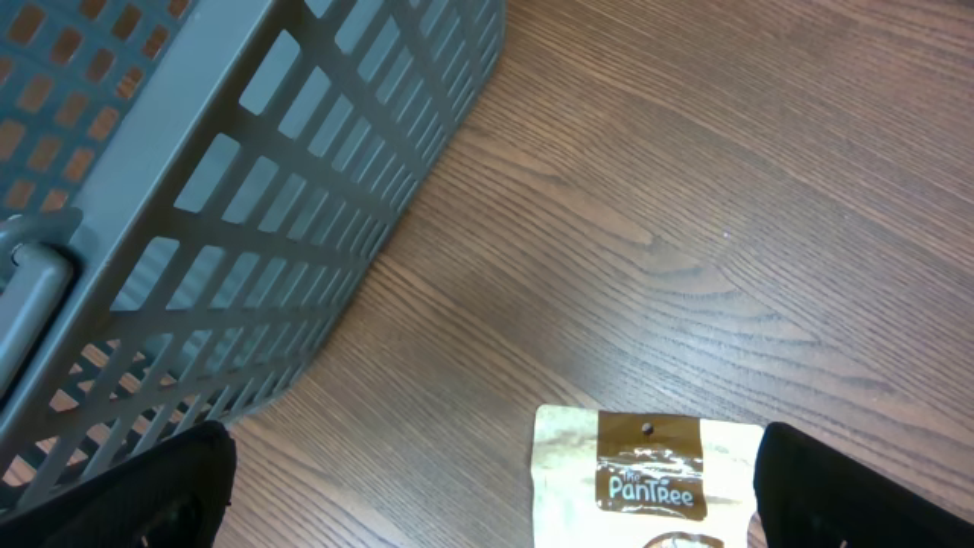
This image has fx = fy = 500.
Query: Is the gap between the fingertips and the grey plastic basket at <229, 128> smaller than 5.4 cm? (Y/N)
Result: N
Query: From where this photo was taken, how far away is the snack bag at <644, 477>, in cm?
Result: 34.1 cm
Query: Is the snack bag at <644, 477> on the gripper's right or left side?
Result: right
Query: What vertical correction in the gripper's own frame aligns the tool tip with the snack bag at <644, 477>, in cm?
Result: down by 20.3 cm
